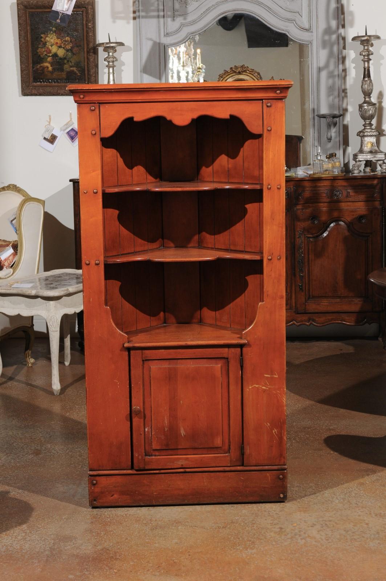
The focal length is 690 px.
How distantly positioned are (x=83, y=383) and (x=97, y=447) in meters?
1.73

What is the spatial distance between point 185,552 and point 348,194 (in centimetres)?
335

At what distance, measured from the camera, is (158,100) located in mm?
2678

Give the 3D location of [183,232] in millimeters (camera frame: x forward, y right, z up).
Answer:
(3158, -42, 268)

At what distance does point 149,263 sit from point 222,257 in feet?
1.58

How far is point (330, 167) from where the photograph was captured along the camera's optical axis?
5316 millimetres

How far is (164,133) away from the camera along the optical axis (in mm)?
3088

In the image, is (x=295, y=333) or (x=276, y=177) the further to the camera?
(x=295, y=333)

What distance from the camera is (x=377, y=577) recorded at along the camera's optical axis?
227 cm

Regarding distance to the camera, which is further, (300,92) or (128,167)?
(300,92)

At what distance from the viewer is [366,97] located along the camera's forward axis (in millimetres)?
5324

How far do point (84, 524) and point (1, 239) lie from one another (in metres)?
2.99

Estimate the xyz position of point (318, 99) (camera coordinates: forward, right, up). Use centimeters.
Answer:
(550, 100, 153)

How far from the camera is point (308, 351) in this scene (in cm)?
530

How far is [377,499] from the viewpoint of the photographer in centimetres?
284

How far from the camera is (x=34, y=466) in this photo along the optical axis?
3270 mm

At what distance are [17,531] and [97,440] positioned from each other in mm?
461

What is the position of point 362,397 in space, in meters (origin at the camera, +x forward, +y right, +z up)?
(4.15, 1.03, -0.65)

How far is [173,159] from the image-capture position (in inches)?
122

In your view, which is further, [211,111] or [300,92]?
[300,92]

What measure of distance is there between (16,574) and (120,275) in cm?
127
